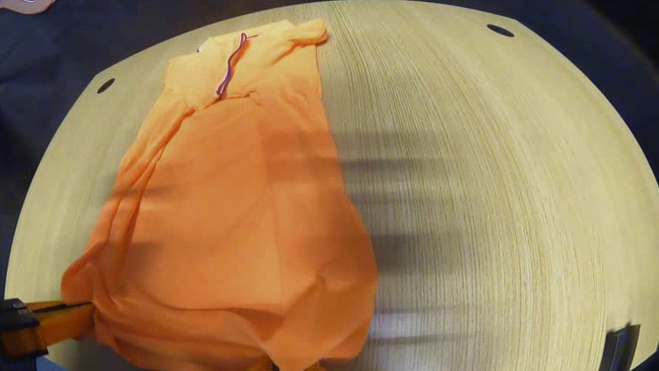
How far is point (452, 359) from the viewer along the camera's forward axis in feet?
0.491

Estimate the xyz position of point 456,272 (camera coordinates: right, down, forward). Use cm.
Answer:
(9.4, 6.5, 18.3)

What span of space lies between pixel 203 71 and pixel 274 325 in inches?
15.17

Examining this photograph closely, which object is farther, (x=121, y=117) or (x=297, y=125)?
(x=121, y=117)

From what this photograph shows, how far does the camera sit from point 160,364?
0.151 metres

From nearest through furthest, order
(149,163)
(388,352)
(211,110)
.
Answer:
(388,352)
(149,163)
(211,110)

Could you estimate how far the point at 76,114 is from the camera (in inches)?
17.64

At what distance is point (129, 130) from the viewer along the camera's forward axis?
33.8cm

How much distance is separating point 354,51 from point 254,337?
0.384 metres

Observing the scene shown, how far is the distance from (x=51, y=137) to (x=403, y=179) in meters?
0.984

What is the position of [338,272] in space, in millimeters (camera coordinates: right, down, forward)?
(7, 65, 184)

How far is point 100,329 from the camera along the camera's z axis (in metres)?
0.161

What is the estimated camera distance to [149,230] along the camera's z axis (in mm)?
218

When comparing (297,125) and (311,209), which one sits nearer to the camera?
(311,209)

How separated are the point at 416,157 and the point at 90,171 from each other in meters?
0.423

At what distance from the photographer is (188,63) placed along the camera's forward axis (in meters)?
0.387

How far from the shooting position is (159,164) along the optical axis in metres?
0.263

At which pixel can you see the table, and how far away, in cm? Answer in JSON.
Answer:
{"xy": [511, 183], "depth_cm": 21.7}
